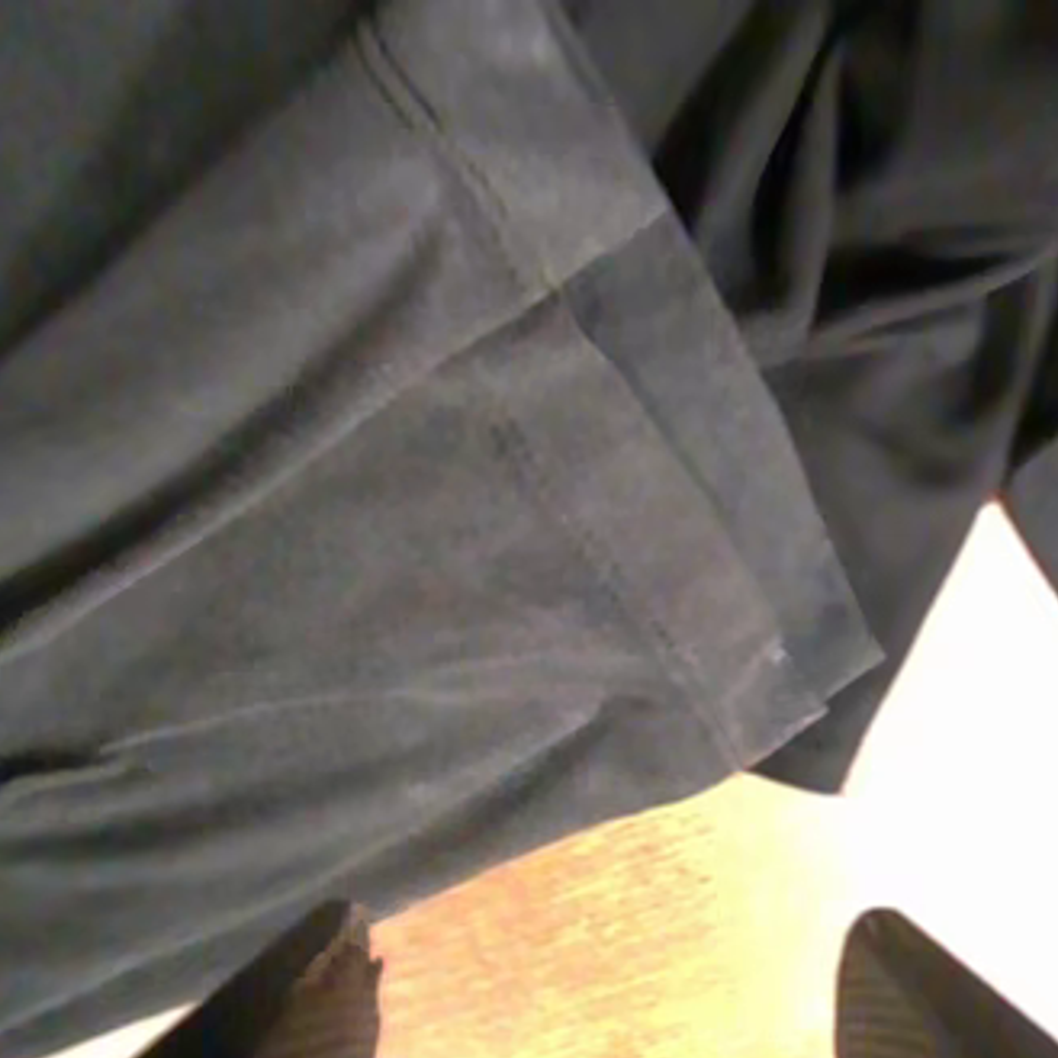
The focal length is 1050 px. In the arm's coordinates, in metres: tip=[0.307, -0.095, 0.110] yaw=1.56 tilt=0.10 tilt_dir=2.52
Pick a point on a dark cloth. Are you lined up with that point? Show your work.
Dark cloth: pixel (210, 561)
Spot straight below the gripper: (572, 546)
Offset right in the image ≈ -0.072 m
Offset up in the image ≈ -0.003 m
Image right, in the arm's axes = (cos(yaw), sin(yaw)) = (cos(1.56), sin(1.56)) = (0.011, 1.000)
Image up, in the arm's axes = (-sin(yaw), cos(yaw)) = (-1.000, 0.011)
Move = offset right × image right + offset up × image up = -0.072 × (0.011, 1.000) + (-0.003) × (-1.000, 0.011) = (0.002, -0.072) m
Target = tip + move = (0.307, -0.095) + (0.002, -0.072) = (0.309, -0.167) m
Length of the move = √(0.002² + (-0.072)²) = 0.072 m
Lined up (within 0.02 m)? 0.072 ≥ 0.02, so no
